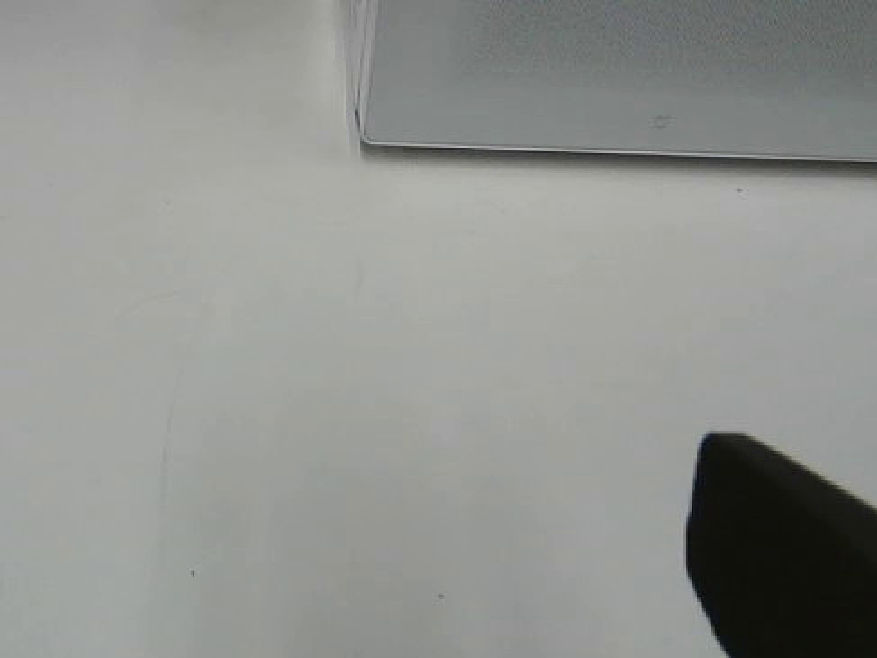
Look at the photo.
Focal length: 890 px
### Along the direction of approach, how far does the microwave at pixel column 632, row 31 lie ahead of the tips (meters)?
0.402 m

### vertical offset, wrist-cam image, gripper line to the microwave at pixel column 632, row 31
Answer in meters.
Up: 0.040 m

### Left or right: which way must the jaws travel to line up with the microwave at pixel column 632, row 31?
Right

